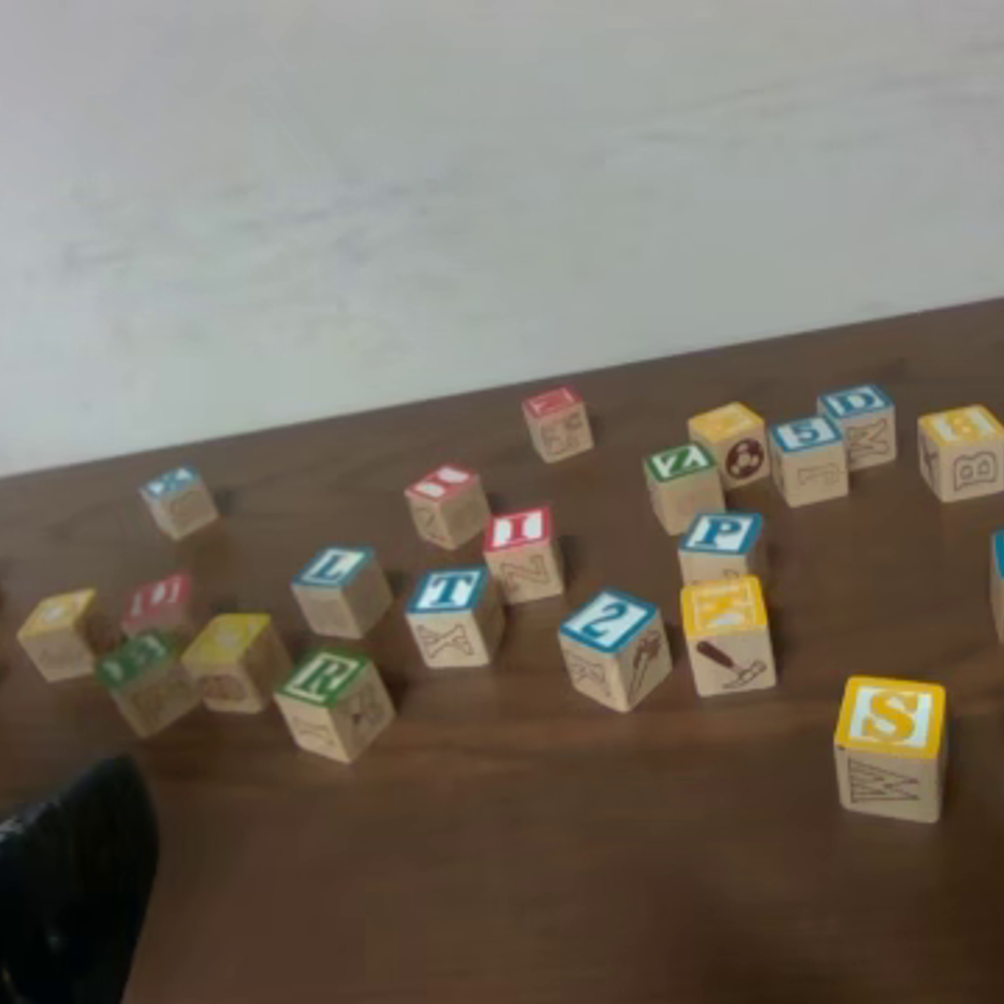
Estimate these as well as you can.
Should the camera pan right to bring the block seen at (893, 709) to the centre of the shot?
yes

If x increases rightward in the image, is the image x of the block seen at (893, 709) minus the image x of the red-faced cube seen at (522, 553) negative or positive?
positive

